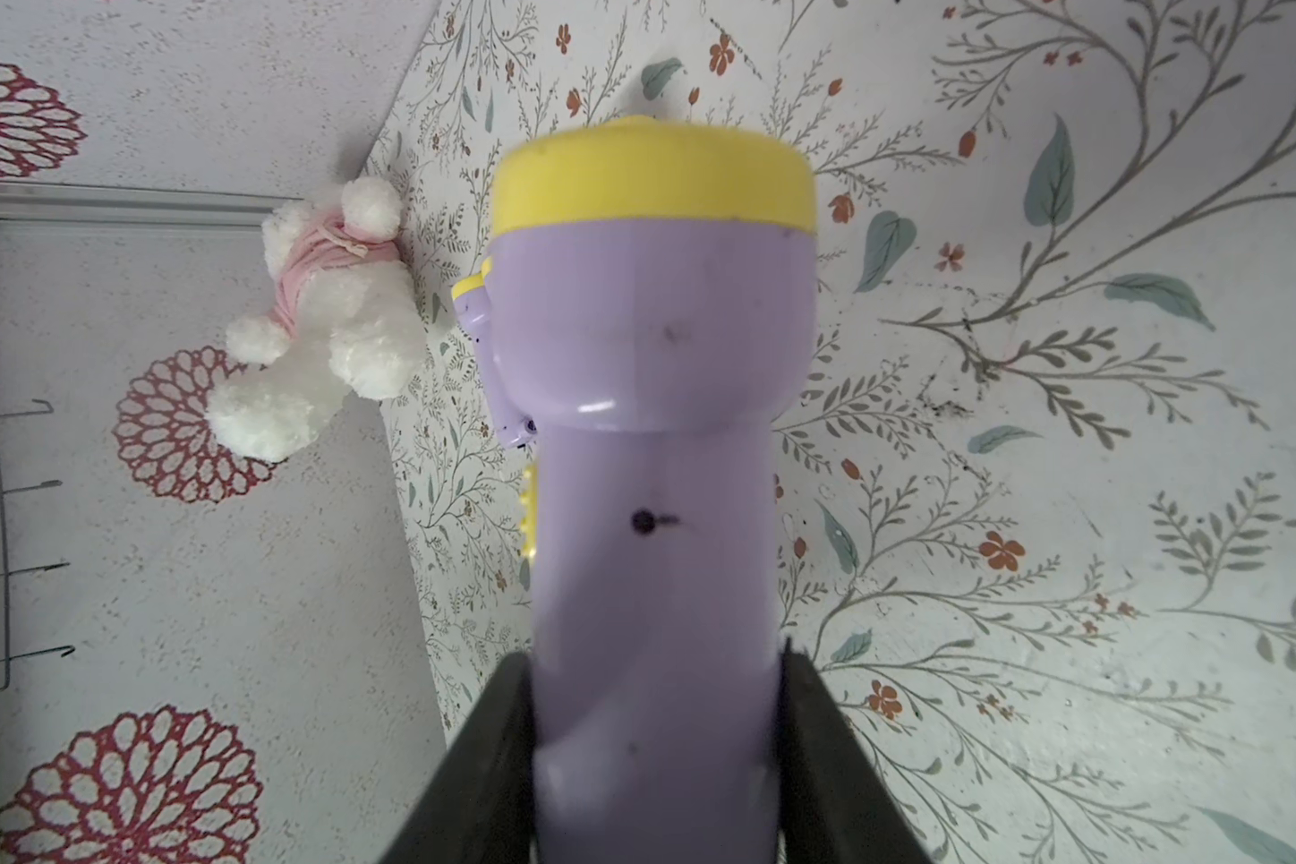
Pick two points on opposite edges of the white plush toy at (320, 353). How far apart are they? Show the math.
Actual size ≈ 25.2 cm
Endpoints: (285, 457), (382, 178)
Size in pixels = sqrt((382 - 285)^2 + (457 - 178)^2) = 295 px
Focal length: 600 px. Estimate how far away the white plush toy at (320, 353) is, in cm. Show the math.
Depth = focal length * actual size / size in pixels = 600 * 25.2 / 295 = 51.3 cm
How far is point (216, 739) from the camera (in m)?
0.616
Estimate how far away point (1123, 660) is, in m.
0.197
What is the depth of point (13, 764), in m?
0.525
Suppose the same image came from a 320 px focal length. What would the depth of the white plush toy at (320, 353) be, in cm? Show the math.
Depth = focal length * actual size / size in pixels = 320 * 25.2 / 295 = 27.3 cm
